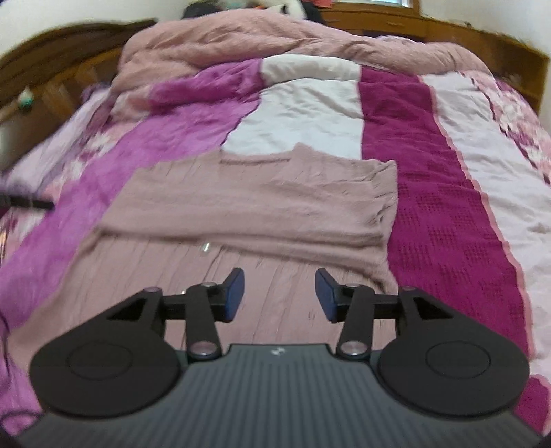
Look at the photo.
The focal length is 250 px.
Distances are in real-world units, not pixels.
**Question:** What distance is there between the spot at column 433, row 154 and the spot at column 147, row 311?
**Answer:** ~46.6 cm

**Question:** Which of the spot at column 332, row 212 and the spot at column 147, row 311 is the camera farther from?
**Answer:** The spot at column 332, row 212

**Question:** Could you estimate how far the spot at column 409, row 163 is from the camera?
**Answer:** ~37.3 cm

**Question:** What's the camera's distance to the spot at column 433, row 154?
**Answer:** ~38.6 cm

**Question:** Do you think the spot at column 447, row 172 or the spot at column 477, row 236 is closer to the camera?
**Answer:** The spot at column 477, row 236

**Question:** I'm wondering how far the spot at column 409, row 163 is from the spot at column 447, row 172.
**Answer:** ~6.8 cm

